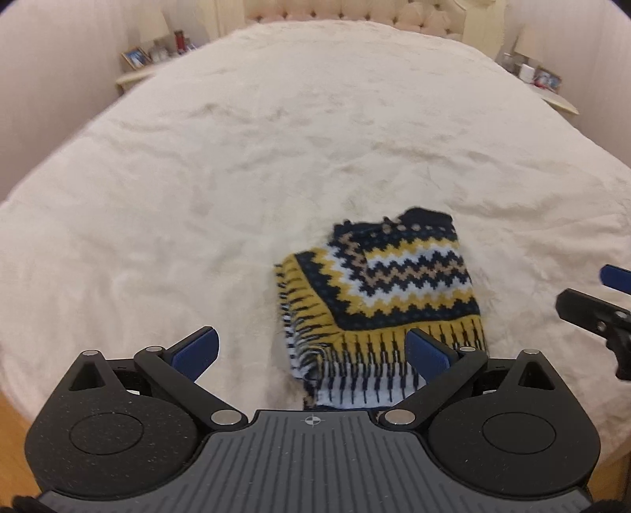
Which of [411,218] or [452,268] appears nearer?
[452,268]

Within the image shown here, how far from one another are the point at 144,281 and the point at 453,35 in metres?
1.63

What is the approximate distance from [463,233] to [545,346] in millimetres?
205

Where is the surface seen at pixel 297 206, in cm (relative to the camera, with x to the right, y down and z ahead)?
(-2.1, -8.0, 41.1)

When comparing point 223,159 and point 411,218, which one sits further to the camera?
point 223,159

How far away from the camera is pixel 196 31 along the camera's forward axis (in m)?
1.10

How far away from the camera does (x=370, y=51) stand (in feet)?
2.71

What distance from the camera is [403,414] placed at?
0.06 meters

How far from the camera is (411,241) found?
13.23 inches

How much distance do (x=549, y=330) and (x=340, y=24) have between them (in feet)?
4.17

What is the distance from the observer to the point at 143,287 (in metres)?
0.33

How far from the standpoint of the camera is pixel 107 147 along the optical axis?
49.3 centimetres

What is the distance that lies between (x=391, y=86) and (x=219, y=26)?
1.09 meters

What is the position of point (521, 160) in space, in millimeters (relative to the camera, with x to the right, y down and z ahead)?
(480, -234, 516)

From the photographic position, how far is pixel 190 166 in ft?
1.50

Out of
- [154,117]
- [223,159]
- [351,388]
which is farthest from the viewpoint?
[154,117]

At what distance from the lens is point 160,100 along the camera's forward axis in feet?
1.98

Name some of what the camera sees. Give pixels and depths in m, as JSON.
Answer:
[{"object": "bed", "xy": [236, 166], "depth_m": 0.456}, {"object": "folded knit", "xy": [391, 285], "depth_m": 0.303}]
